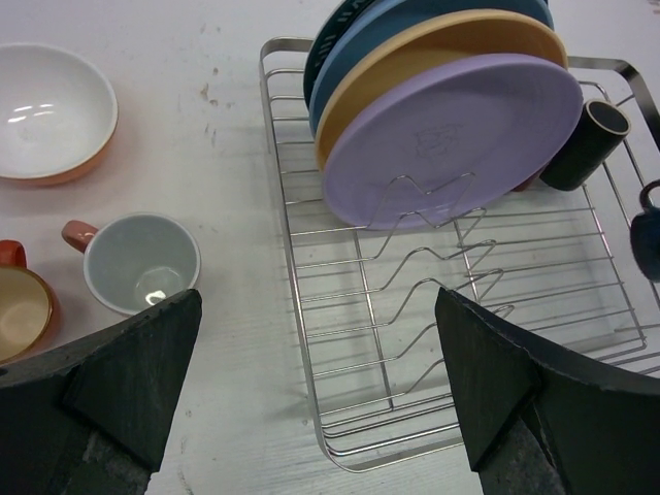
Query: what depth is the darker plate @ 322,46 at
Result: Roughly 11.1 inches.
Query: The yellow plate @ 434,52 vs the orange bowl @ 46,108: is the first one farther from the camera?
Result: No
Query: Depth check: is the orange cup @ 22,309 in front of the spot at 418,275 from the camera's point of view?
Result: Yes
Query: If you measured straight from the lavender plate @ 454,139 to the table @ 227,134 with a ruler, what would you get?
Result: Roughly 8.4 inches.
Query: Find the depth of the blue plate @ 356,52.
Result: 10.3 inches from the camera.
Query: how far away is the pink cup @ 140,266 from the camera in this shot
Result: I'd estimate 12.2 inches.
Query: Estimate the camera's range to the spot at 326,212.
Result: Maybe 15.4 inches.
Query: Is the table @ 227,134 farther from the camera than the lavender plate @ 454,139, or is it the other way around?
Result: Looks like the table.
